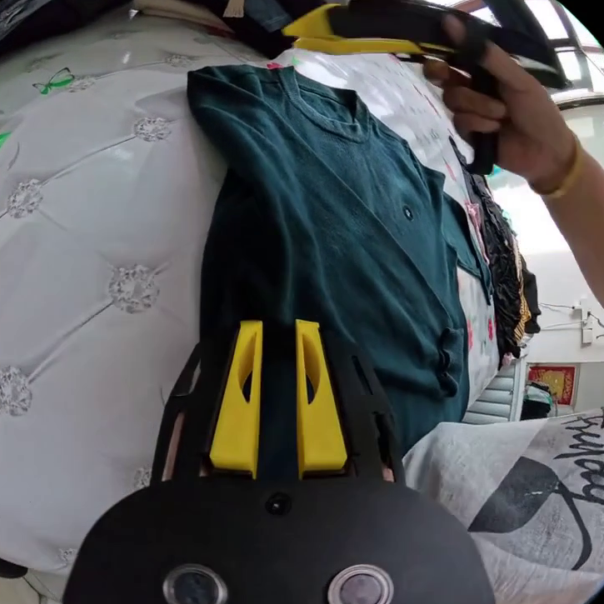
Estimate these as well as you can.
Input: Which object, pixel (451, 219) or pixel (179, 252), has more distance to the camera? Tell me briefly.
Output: My answer is pixel (451, 219).
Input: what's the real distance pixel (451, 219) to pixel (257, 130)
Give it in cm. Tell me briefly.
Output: The distance is about 63.4 cm.
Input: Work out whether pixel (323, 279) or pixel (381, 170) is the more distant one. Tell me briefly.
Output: It would be pixel (381, 170).
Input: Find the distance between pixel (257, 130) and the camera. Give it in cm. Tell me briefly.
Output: Looks like 23.7 cm.
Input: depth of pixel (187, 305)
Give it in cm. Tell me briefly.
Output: Maybe 18.9 cm.
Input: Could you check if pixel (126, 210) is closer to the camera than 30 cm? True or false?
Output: true
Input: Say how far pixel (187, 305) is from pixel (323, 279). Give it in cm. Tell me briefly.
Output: Just about 14.3 cm.
